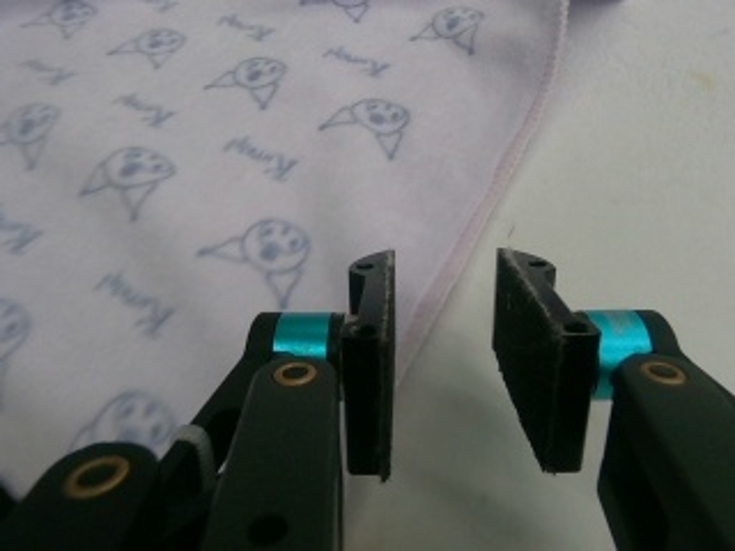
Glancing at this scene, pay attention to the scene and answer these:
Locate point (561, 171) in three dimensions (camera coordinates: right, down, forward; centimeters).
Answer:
(5.8, -3.1, 14.6)

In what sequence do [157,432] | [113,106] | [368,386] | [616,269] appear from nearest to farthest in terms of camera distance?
[368,386] → [157,432] → [616,269] → [113,106]

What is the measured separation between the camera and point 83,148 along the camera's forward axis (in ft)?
0.569

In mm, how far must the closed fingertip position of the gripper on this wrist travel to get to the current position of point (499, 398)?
31

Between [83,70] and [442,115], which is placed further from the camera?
[83,70]

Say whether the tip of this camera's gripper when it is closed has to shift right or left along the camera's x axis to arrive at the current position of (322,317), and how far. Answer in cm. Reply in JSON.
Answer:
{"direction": "left", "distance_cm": 2.2}

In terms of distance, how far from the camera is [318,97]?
0.172m

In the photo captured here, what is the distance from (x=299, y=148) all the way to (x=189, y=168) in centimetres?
3.6

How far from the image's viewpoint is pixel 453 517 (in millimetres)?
108

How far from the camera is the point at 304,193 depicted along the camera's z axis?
147 millimetres

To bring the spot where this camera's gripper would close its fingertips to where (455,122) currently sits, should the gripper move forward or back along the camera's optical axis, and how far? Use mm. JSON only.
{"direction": "forward", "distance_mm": 47}

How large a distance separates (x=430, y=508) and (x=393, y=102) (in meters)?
0.123

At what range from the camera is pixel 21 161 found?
0.175 metres

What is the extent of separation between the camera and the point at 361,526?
11.0cm

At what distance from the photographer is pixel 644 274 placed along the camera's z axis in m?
0.124

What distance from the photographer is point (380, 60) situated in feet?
0.580

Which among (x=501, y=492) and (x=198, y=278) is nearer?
(x=501, y=492)

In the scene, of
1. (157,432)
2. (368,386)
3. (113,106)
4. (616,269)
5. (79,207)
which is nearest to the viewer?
(368,386)

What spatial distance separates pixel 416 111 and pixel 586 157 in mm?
55

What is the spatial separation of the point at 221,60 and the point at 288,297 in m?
0.112

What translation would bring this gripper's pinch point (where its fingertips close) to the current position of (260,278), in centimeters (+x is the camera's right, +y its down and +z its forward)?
(-4.2, -0.6, 1.8)

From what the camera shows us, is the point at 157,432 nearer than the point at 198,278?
Yes

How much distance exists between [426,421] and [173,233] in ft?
0.285

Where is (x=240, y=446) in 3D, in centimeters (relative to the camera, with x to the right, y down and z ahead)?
(-1.4, 1.9, 5.7)

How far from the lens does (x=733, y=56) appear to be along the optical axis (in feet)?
0.549

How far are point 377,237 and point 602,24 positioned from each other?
13.4 centimetres

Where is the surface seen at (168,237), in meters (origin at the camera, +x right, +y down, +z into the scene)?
(-0.056, -0.011, 0.143)
